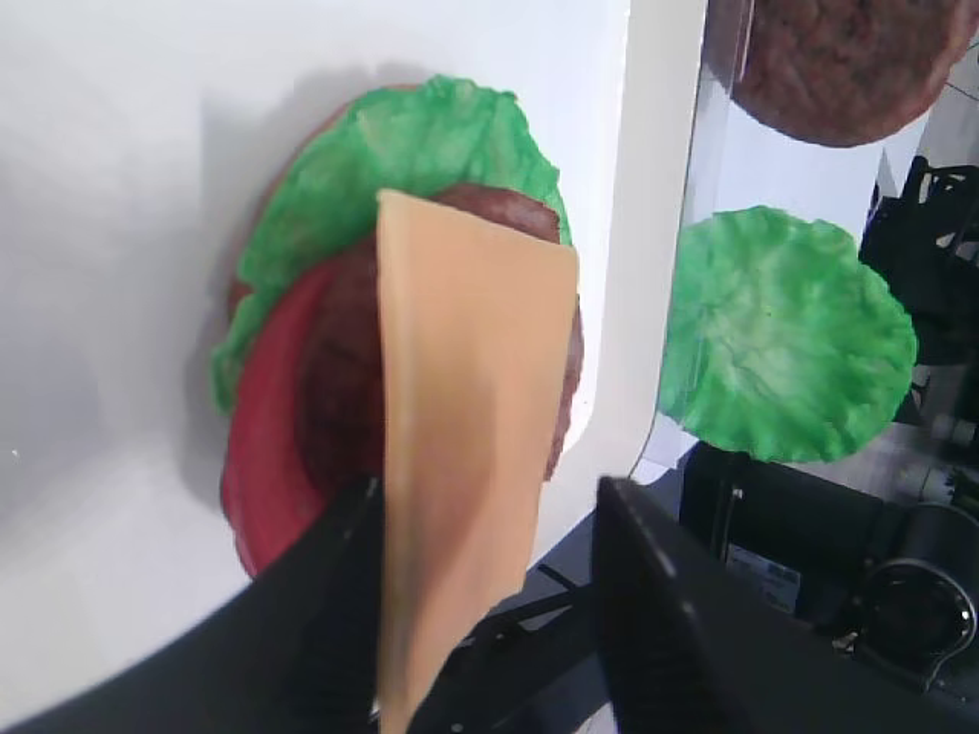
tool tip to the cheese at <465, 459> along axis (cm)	1.4
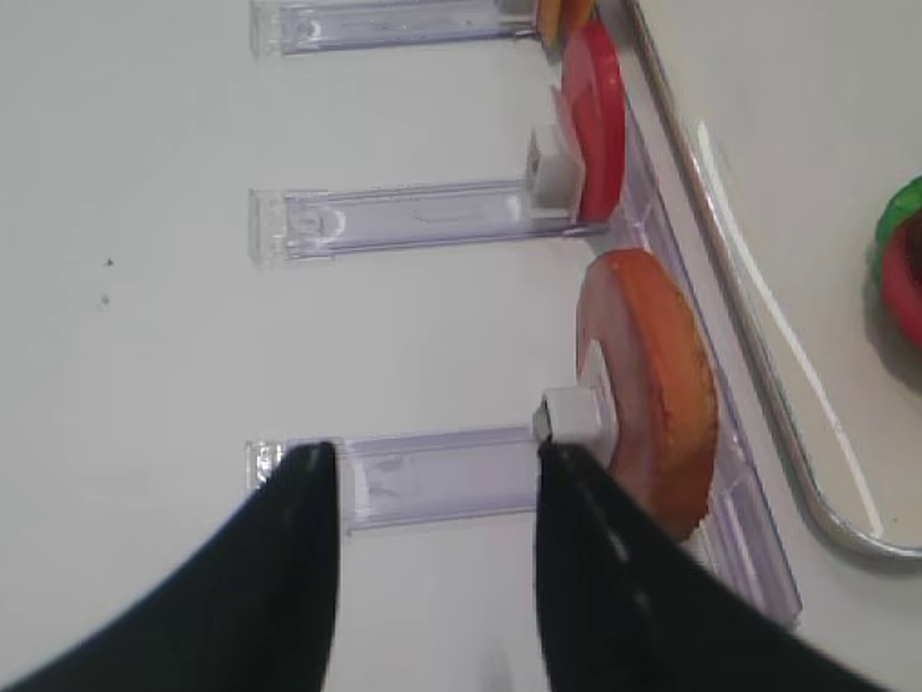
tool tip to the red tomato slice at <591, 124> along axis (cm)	25.2
